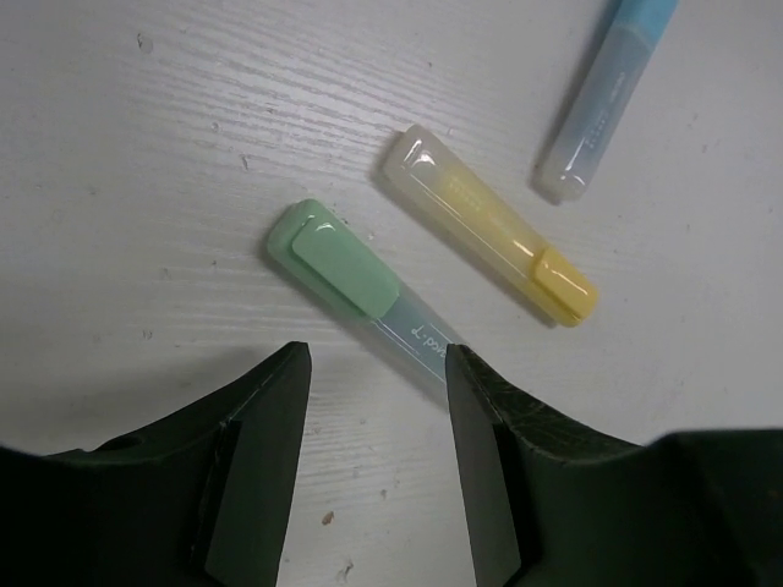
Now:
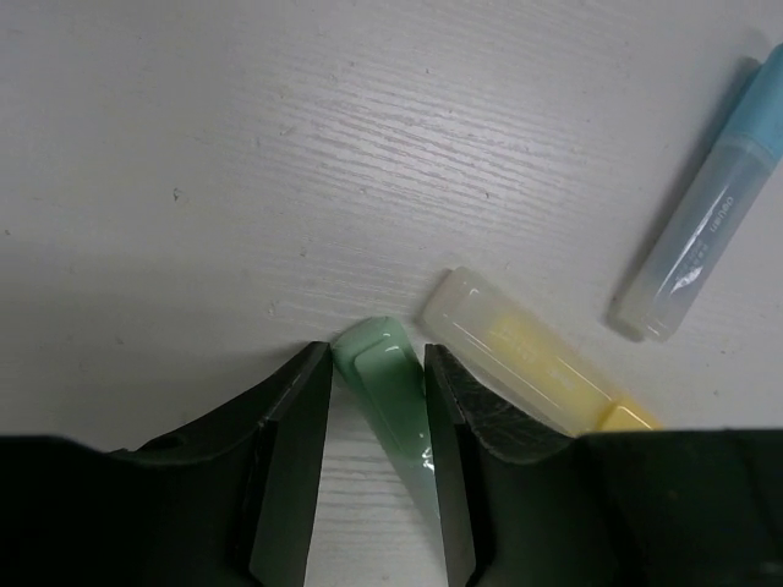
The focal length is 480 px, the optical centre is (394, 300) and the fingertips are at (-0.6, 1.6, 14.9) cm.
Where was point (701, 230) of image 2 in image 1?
[603, 102]
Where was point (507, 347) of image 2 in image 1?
[457, 198]
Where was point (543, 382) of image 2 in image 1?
[488, 230]
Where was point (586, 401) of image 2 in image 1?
[522, 248]
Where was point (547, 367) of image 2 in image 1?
[491, 216]
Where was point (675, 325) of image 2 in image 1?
[585, 186]
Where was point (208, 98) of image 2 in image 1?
out of view
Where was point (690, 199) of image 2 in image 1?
[593, 76]
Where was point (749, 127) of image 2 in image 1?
[634, 13]
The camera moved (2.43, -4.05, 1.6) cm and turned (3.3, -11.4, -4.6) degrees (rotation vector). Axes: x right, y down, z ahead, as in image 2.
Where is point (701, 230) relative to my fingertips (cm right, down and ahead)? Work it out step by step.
In image 1: (603, 102)
Lens distortion: small
Without the rotation = (603, 102) rotated by (-3.3, 11.4, 4.6) degrees = (739, 135)
Disparity in y = 135 - 230 = -95 px
Pixels from centre = 135 - 300 = -165 px
Depth = (focal length * move down - pixels from centre * move ahead) / disparity = (480 * (-4.05) - (-165) * 1.6) / (-95) = (-1944 - (-264)) / (-95) = -1680 / (-95) = 17.7 cm
Right of the camera: about 11.5 cm
Down from the camera: about -2.6 cm
Offset = (right, down, depth) - fingertips = (11.5, -2.6, 17.7) - (-0.6, 1.6, 14.9) = (12.1, -4.2, 2.8) cm
Between the fingers? no
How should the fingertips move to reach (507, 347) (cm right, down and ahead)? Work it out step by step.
In image 1: (457, 198)
Lens distortion: small
Without the rotation = (457, 198) rotated by (-3.3, 11.4, 4.6) degrees = (564, 232)
Disparity in y = 232 - 347 = -115 px
Pixels from centre = 232 - 300 = -68 px
Depth = (focal length * move down - pixels from centre * move ahead) / disparity = (480 * (-4.05) - (-68) * 1.6) / (-115) = (-1944 - (-108.8)) / (-115) = -1835.2 / (-115) = 16.0 cm
Right of the camera = (x - centre x) * depth / focal length = (507 - 394) * 16.0 / 480 = 3.8 cm
Down from the camera = (y - centre y) * depth / focal length = (347 - 300) * 16.0 / 480 = 1.6 cm
Offset = (right, down, depth) - fingertips = (3.8, 1.6, 16.0) - (-0.6, 1.6, 14.9) = (4.4, 0.0, 1.1) cm
Between the fingers? maybe
